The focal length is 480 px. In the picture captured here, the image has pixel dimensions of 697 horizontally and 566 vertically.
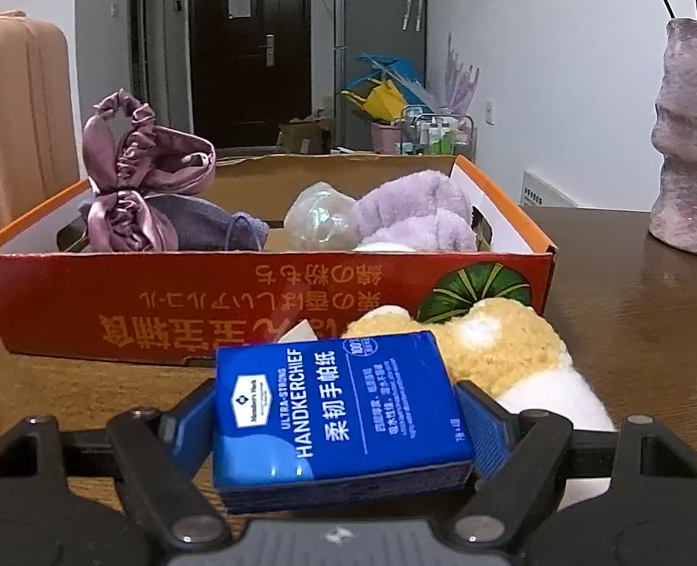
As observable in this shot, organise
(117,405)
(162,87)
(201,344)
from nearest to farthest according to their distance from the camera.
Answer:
(117,405)
(201,344)
(162,87)

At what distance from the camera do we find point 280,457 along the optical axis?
11.2 cm

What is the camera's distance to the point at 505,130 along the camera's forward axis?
1556 millimetres

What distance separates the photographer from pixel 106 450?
8.5 centimetres

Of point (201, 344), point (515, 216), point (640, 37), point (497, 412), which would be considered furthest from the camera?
point (640, 37)

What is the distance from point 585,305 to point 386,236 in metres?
0.165

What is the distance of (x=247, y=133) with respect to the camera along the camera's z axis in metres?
4.566

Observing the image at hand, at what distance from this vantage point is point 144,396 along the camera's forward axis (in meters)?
0.230

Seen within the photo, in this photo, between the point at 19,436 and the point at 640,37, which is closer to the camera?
the point at 19,436

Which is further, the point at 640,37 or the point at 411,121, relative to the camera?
the point at 411,121

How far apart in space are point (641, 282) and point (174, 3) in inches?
177.25

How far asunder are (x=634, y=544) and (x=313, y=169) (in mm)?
410

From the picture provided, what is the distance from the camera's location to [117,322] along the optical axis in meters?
0.239

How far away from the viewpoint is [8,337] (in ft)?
0.811

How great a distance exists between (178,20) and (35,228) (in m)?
4.436

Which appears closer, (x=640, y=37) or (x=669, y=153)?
(x=669, y=153)

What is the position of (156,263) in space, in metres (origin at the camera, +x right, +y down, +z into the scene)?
(-0.093, -0.009, 0.221)

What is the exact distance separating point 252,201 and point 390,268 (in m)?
0.255

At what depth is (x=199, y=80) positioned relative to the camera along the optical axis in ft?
13.983

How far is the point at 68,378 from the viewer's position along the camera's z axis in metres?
0.237

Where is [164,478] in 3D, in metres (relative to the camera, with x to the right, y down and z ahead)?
(-0.029, 0.032, 0.069)

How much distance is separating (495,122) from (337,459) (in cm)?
173.9

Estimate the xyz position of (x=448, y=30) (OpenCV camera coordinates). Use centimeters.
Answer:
(51.3, -128.3, 217.3)
